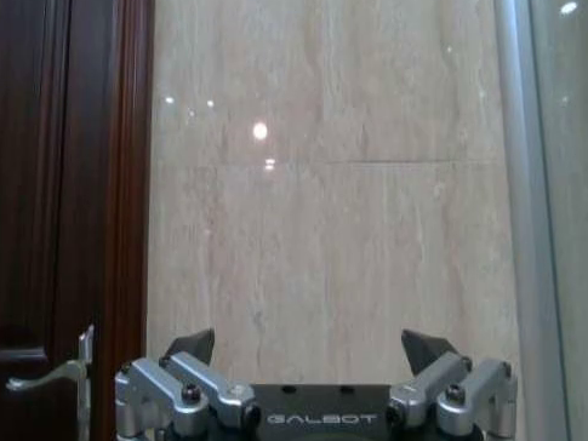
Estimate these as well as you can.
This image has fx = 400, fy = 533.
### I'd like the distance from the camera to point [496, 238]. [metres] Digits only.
0.517

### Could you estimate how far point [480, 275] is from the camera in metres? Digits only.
0.511

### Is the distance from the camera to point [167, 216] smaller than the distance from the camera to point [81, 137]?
yes

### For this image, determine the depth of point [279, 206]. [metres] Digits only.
0.524

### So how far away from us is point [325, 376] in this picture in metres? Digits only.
0.499

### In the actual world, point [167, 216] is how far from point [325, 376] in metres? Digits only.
0.259

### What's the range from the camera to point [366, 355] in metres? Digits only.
0.501

